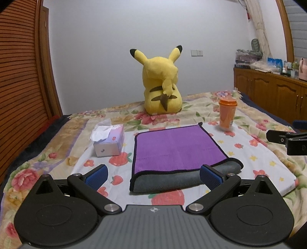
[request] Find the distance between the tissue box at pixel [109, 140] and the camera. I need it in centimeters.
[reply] ~47 cm
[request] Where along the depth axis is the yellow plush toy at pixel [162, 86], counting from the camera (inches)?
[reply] ~30 in
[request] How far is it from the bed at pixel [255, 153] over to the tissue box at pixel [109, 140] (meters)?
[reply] ~0.50 m
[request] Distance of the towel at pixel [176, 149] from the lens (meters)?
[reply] ~0.48 m
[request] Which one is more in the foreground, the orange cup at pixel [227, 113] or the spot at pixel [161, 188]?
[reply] the spot at pixel [161, 188]
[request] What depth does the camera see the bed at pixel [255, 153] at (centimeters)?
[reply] ~40 cm
